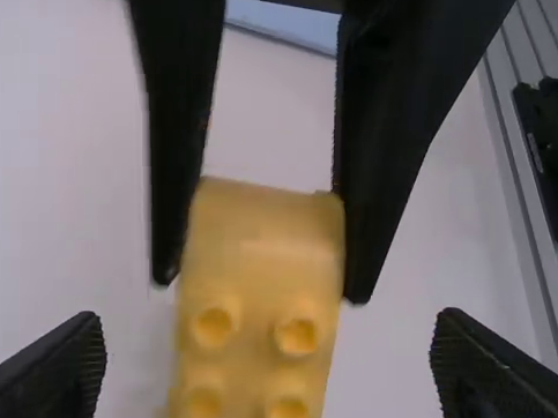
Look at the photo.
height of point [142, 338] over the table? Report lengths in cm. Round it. 0 cm
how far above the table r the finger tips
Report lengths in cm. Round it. 21 cm
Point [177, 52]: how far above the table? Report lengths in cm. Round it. 26 cm
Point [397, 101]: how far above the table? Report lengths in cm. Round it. 26 cm
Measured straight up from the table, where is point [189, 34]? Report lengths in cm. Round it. 26 cm
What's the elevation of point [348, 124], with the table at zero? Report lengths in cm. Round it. 23 cm
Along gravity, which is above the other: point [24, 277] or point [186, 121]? point [186, 121]
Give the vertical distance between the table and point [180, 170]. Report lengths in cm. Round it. 24 cm
